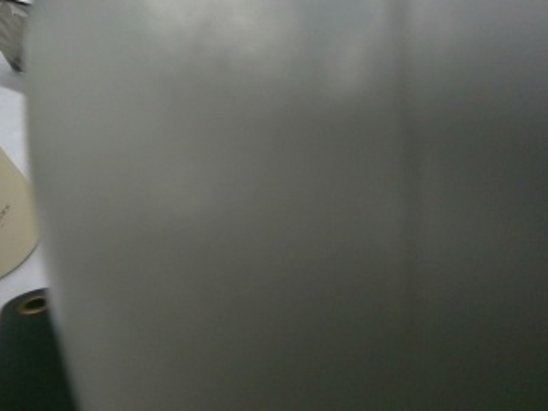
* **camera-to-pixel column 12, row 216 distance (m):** 0.200
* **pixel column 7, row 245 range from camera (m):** 0.202
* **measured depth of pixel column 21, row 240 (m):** 0.212
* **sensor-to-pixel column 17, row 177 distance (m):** 0.209
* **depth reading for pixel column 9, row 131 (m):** 0.282
